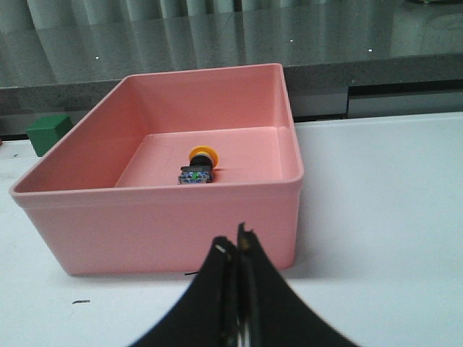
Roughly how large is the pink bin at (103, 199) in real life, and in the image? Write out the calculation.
Real size ~ 23.7 cm
Opposite edges: (26, 174), (302, 165)
Size in pixels = sqrt((302 - 26)**2 + (174 - 165)**2) = 276 px
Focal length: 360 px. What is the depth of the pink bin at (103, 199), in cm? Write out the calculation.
Depth = focal length * real size / size in pixels = 360 * 23.7 / 276 = 30.9 cm
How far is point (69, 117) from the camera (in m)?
0.589
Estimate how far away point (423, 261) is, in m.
0.315
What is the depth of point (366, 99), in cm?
56.8
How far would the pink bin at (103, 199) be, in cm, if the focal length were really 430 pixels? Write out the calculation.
Depth = focal length * real size / size in pixels = 430 * 23.7 / 276 = 36.9 cm
